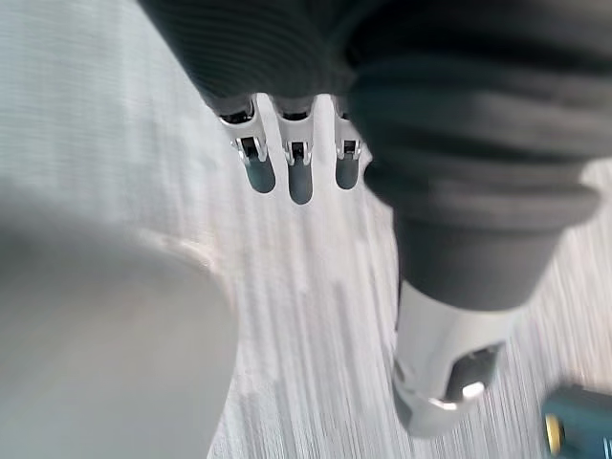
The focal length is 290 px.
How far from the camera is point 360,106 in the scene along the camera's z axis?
5.4 cm

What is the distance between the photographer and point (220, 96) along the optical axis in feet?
0.229

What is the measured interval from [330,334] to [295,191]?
0.514 meters

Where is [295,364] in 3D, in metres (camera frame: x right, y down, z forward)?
(-0.039, 0.266, 0.608)

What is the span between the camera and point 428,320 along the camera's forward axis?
66 mm

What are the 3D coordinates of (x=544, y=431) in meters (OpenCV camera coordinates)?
(0.930, 0.779, 1.156)

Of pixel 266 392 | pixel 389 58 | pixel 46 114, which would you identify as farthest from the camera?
pixel 266 392

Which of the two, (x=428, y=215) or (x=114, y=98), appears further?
(x=114, y=98)

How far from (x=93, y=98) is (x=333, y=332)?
24.50 inches

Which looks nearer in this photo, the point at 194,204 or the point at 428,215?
the point at 428,215

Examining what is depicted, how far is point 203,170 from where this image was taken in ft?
1.756

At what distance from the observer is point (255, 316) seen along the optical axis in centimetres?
57.0

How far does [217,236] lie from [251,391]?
301 mm

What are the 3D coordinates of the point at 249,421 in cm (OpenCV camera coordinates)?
(-12.1, 34.4, 54.6)

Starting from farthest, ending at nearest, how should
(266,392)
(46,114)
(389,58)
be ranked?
(266,392)
(46,114)
(389,58)

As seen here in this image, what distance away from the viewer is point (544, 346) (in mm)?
1208

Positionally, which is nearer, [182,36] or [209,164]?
[182,36]

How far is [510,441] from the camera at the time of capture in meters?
1.010

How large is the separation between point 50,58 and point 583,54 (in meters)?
0.631

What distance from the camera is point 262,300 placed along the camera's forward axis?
0.580 meters

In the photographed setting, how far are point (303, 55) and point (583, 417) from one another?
5.070ft

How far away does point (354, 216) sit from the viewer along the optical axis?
72.3 cm

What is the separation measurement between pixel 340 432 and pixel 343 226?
0.472m
